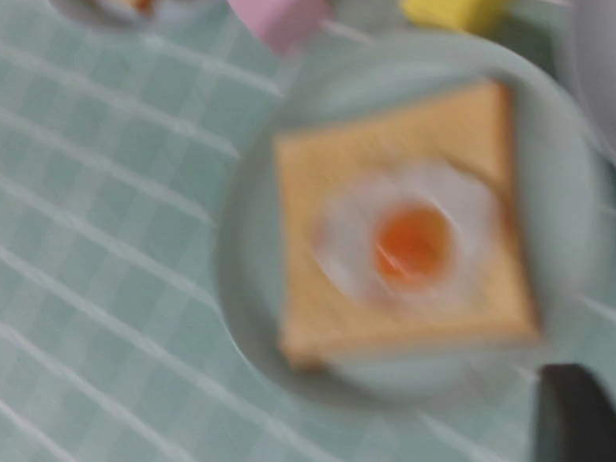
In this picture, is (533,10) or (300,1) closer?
(533,10)

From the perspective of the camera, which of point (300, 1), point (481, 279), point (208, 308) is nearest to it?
point (481, 279)

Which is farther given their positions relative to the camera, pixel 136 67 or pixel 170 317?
pixel 136 67

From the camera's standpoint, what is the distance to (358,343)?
310 millimetres

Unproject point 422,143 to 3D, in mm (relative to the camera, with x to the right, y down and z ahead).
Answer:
(51, -39, 315)

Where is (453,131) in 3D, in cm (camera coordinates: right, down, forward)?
(6.3, -4.3, 30.9)

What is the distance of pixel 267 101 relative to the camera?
0.398 meters

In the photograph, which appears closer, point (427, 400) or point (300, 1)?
point (427, 400)

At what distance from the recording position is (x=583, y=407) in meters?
0.095

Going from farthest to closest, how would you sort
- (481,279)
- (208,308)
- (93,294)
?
1. (93,294)
2. (208,308)
3. (481,279)

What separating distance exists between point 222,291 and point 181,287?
48mm

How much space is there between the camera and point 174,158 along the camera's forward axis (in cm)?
42.5

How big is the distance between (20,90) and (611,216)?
39.7 centimetres

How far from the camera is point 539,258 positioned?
305 mm

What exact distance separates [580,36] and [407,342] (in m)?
0.149

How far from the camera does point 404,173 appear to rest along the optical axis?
31.5 cm

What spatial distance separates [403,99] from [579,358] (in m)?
0.143

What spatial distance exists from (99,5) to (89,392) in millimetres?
240

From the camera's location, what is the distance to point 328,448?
346 mm

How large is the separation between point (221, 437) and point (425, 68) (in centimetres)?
21.4

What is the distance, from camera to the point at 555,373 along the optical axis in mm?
103

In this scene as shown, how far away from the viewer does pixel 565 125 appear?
0.295m

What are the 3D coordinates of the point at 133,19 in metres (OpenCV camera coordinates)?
(-0.108, -0.131, 0.455)
